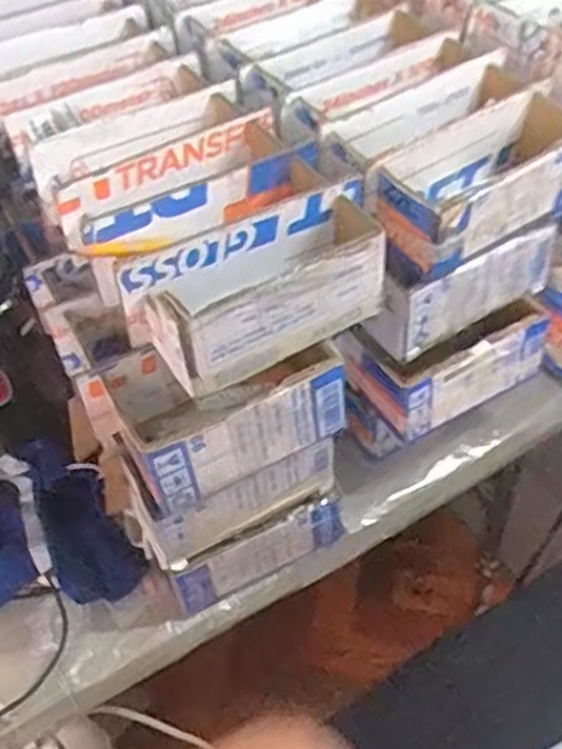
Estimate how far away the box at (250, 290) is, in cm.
52.1
